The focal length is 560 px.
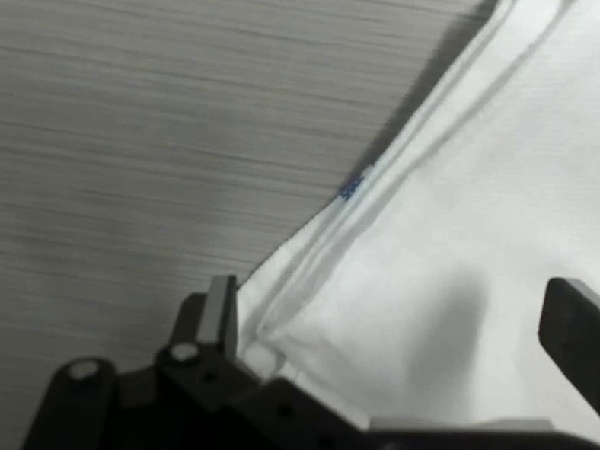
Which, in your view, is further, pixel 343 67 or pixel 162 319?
pixel 162 319

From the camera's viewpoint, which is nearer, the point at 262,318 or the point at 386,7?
the point at 386,7

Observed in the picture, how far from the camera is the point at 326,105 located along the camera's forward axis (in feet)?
0.61

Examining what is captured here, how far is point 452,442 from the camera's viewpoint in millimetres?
94

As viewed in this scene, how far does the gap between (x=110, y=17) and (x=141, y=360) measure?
12.1 cm

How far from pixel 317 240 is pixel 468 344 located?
0.204ft

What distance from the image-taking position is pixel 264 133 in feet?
0.62

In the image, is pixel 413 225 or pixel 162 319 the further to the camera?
pixel 162 319

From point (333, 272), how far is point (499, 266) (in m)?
0.06

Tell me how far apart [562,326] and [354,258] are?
61mm

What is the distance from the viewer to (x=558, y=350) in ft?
0.51

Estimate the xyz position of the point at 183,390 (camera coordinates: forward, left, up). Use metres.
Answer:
(0.103, 0.022, -0.031)

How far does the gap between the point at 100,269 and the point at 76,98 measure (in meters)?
0.06

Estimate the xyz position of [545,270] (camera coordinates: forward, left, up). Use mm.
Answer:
(186, -80, -15)

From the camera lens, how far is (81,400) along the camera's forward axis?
9.6cm

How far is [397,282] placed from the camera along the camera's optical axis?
182mm

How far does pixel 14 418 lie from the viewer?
214 mm

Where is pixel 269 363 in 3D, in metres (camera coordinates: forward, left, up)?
(0.200, 0.011, -0.050)

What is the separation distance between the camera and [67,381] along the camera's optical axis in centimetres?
10.1

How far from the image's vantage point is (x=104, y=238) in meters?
0.20

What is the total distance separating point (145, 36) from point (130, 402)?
0.395 ft
